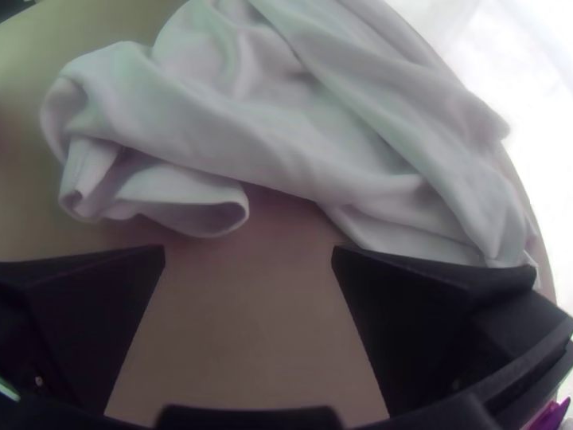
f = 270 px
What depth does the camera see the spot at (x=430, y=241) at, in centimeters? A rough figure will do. I'd estimate 19cm.
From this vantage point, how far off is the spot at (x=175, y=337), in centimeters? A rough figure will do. Somewhere near 15cm.
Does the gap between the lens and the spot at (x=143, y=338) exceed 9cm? yep
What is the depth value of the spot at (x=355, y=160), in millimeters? Somewhere near 192mm.
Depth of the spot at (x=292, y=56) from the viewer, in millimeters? About 206mm from the camera.
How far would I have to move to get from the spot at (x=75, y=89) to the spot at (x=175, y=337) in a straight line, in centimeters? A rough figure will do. I'd say 16cm.
